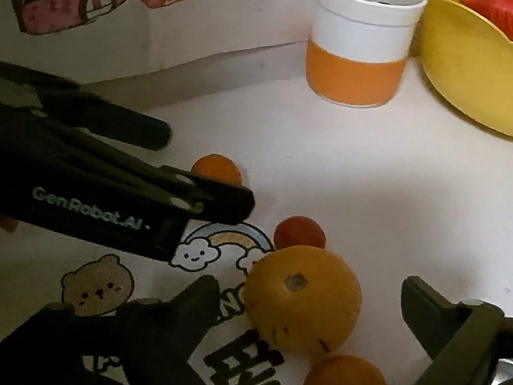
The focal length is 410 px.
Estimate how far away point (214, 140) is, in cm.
25.7
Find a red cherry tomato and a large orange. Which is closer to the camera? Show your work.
Red cherry tomato: at (299, 232), depth ≈ 19.1 cm
Large orange: at (304, 301), depth ≈ 14.6 cm
Compare the depths: 14.6 < 19.1
Answer: large orange
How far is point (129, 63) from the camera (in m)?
0.23
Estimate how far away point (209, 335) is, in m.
0.17
